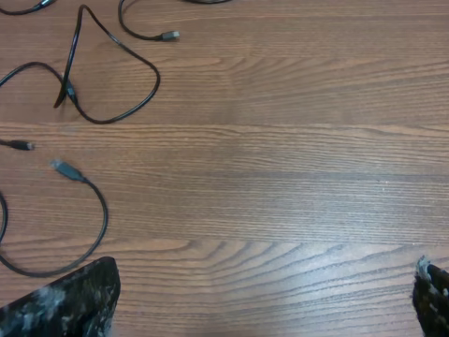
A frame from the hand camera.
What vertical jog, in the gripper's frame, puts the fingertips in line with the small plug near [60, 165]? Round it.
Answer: 10 centimetres down.
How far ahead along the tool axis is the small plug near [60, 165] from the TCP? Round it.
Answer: Roughly 29 centimetres.
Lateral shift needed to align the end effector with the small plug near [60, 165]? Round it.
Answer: 28 centimetres left.
